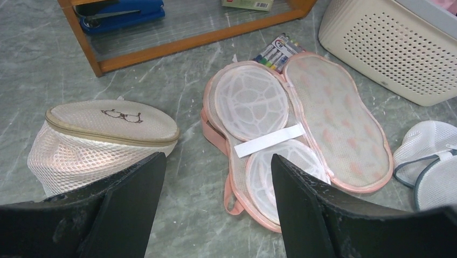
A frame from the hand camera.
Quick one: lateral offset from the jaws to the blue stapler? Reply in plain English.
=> Best guess: 21.3 cm to the left.
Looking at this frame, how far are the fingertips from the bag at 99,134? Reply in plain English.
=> 16.2 cm, roughly.
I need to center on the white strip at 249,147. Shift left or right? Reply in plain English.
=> The white strip at 249,147? right.
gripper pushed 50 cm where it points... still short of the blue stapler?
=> no
